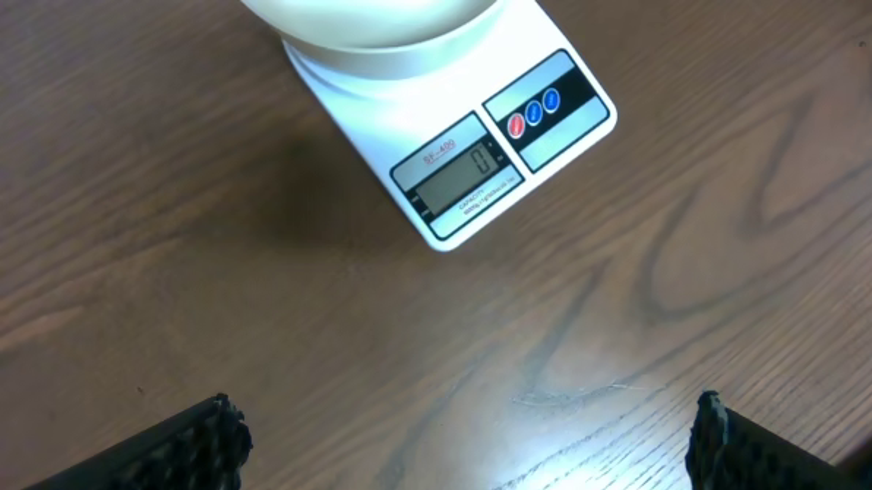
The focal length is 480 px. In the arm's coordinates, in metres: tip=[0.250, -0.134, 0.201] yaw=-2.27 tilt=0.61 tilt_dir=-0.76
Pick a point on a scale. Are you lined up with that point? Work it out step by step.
Scale: at (465, 132)
Spot straight below the gripper: (456, 367)
Gap right in the image ~ 0.003 m
Gap up in the image ~ 0.145 m
Image right, in the arm's axes = (cos(yaw), sin(yaw)) = (cos(-2.27), sin(-2.27)) = (-0.644, -0.765)
Image up, in the arm's axes = (-sin(yaw), cos(yaw)) = (0.765, -0.644)
Move = gap right * image right + gap up * image up = 0.003 * (-0.644, -0.765) + 0.145 * (0.765, -0.644) = (0.109, -0.096) m
Goal = tip + move = (0.250, -0.134) + (0.109, -0.096) = (0.359, -0.230) m
Distance to move = sqrt(0.109**2 + (-0.096)**2) = 0.145 m
Lined up (within 0.02 m)? 0.145 >= 0.02, so no
